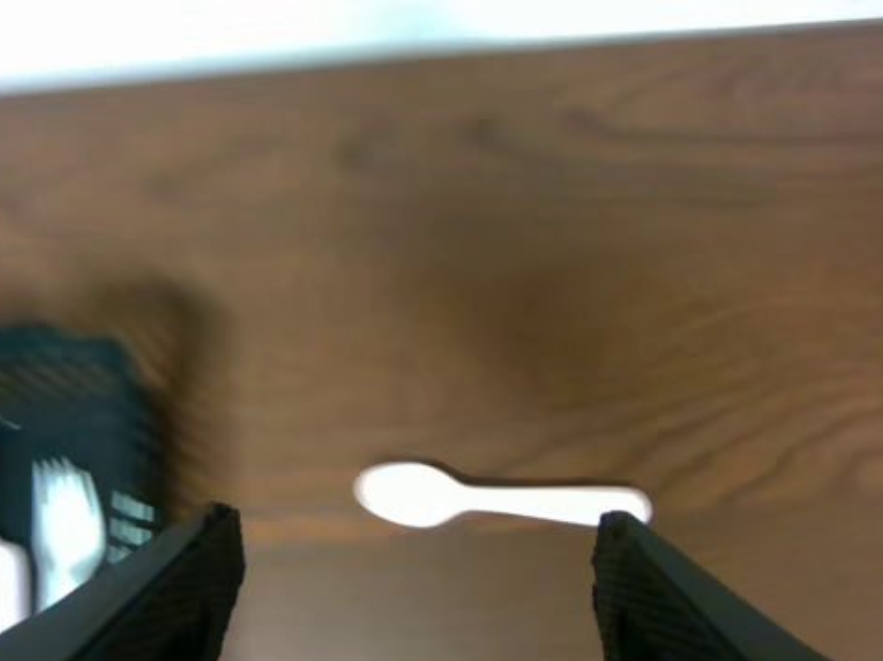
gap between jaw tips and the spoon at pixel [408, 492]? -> 25.2 cm
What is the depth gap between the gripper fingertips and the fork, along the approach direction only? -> 17.5 cm
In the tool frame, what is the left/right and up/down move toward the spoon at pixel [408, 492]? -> 0.4 cm to the left / 15.2 cm down
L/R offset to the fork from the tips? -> 18.4 cm to the left
